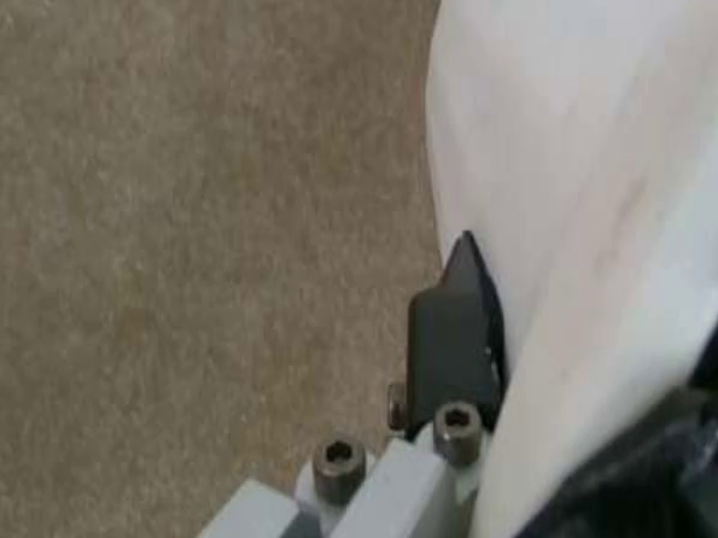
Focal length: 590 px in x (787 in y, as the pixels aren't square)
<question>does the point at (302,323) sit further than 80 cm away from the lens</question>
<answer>No</answer>
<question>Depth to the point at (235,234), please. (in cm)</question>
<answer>Approximately 40.1 cm</answer>
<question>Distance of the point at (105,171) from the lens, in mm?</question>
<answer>Approximately 383 mm</answer>
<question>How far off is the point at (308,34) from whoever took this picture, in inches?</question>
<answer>Approximately 17.8 in</answer>
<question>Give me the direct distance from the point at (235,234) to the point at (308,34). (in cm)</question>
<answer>Approximately 13.4 cm</answer>
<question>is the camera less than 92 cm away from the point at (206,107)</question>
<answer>Yes</answer>
